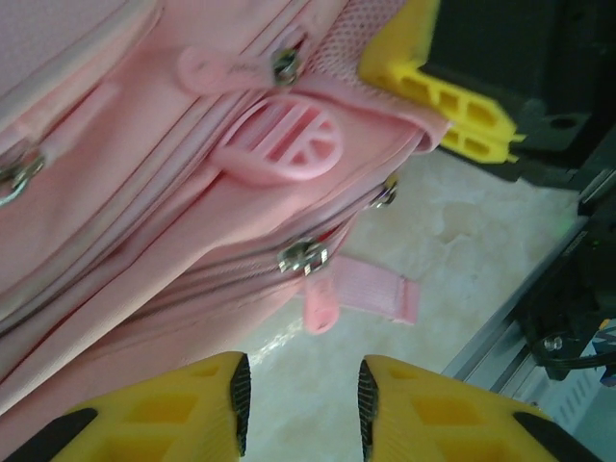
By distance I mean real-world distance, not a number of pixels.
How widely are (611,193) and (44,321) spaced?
0.186 meters

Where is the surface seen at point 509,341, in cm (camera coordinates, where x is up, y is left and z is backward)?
(-7.9, -15.3, -27.6)

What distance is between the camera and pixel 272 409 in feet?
0.616

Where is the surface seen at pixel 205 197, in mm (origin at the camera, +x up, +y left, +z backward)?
(11, 30, -116)

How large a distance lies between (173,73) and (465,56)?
0.084 m

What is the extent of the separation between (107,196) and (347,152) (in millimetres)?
73

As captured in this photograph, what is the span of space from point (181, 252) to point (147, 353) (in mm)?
41

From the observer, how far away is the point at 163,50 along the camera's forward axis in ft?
0.375

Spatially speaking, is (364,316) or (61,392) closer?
(61,392)

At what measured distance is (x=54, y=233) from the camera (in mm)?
101

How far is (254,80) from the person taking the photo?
12.2cm

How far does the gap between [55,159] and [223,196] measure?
46mm

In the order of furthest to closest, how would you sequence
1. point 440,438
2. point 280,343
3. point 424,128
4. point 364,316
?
point 364,316 → point 280,343 → point 424,128 → point 440,438

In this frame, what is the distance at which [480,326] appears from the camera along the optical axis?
0.263 meters

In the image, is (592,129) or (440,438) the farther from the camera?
(592,129)

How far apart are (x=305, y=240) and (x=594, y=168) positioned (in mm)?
88

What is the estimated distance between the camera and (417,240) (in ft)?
0.797

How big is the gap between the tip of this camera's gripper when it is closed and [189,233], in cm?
5.0

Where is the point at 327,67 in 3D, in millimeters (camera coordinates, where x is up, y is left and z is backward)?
(60, -9, -136)

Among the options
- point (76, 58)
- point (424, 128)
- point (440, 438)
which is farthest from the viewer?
point (424, 128)

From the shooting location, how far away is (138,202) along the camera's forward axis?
0.110 metres

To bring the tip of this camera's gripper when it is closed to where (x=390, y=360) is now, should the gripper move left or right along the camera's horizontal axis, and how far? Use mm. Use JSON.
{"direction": "right", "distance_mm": 20}

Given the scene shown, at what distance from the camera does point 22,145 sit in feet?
0.319

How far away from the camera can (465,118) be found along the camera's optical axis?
0.394 ft

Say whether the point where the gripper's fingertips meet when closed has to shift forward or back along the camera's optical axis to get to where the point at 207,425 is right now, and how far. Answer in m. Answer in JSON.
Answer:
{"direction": "back", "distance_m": 0.033}

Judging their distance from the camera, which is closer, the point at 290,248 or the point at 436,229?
the point at 290,248

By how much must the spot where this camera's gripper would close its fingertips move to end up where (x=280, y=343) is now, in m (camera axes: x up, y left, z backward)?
(-0.021, 0.012, -0.099)
